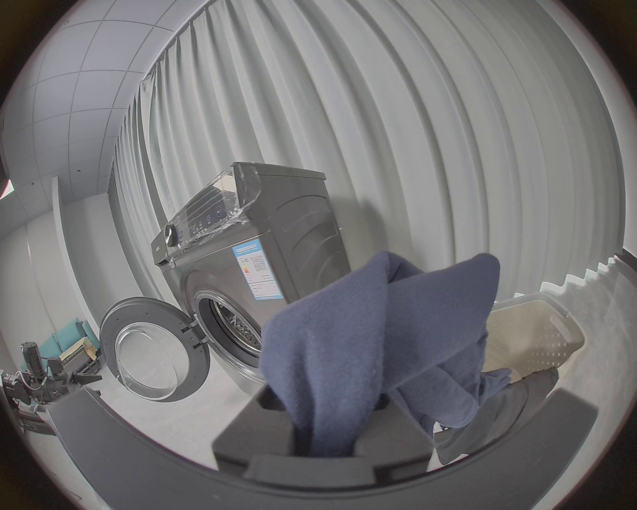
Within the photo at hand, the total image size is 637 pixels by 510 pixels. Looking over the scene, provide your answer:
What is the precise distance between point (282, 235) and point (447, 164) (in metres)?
0.74

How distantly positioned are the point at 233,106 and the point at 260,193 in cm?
96.5

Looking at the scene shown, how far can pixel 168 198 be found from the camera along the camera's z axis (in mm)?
1106

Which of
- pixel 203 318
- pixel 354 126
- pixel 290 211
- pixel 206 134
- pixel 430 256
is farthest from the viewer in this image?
pixel 206 134

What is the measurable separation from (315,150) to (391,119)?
35.6 centimetres

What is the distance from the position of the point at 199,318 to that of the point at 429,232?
96.9cm

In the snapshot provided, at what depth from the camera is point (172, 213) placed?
3.736 feet

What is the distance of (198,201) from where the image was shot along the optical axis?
11.32 inches

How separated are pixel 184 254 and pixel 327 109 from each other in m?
0.82

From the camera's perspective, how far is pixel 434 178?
0.55 meters

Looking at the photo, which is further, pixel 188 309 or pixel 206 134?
pixel 206 134

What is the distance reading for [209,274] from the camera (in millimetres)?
366

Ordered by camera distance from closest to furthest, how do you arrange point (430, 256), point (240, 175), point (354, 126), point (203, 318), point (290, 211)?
point (240, 175) → point (290, 211) → point (203, 318) → point (354, 126) → point (430, 256)

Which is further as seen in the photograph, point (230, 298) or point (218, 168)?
point (218, 168)

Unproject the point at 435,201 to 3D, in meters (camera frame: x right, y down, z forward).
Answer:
(0.463, -0.210, 0.587)

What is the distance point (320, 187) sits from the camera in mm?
520

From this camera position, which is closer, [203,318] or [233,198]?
[233,198]

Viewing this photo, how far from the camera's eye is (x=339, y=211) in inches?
29.86

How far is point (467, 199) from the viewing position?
551mm

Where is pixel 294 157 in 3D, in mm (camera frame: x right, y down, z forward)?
(-120, -479, 782)

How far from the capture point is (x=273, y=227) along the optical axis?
287 millimetres

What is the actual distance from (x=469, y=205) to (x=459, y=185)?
0.09 metres

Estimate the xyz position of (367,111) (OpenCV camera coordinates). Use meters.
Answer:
(0.199, -0.594, 0.572)
